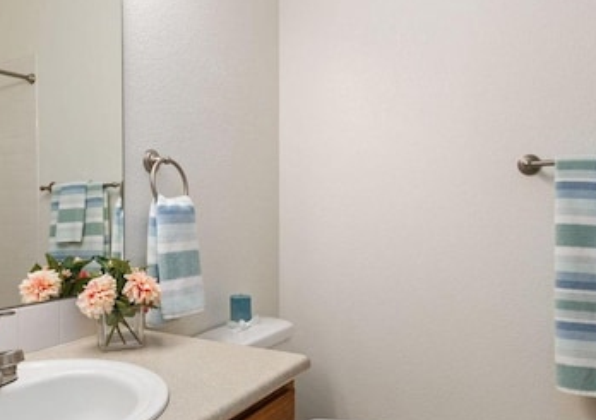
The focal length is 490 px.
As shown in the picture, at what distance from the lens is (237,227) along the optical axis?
171 cm

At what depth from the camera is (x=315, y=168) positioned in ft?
6.27

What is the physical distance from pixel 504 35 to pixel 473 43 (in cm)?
9

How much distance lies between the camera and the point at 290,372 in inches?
37.9

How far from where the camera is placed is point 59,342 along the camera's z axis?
1086 millimetres

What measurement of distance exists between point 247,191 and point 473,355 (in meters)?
0.95

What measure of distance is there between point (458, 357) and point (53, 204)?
135cm

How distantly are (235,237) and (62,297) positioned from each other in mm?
688

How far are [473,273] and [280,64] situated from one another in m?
1.07

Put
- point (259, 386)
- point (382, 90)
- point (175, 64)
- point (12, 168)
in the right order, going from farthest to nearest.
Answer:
point (382, 90) > point (175, 64) > point (12, 168) > point (259, 386)

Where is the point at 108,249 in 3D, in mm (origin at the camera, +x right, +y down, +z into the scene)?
(-487, 103, 1207)

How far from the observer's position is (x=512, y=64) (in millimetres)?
1626

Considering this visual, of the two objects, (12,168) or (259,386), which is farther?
(12,168)

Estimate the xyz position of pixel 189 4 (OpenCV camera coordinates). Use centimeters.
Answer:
(-34, -63, 152)

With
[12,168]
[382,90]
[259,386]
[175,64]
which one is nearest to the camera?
[259,386]

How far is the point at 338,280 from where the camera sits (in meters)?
1.86

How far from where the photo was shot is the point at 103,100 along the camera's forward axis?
4.03 feet

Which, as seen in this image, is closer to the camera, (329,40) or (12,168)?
(12,168)

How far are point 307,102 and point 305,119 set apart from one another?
7 cm

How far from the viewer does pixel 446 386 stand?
1.69 metres

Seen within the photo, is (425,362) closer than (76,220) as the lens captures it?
No

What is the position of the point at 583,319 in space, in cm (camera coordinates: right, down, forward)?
(80, 32, 145)

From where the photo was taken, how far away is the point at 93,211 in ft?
3.91
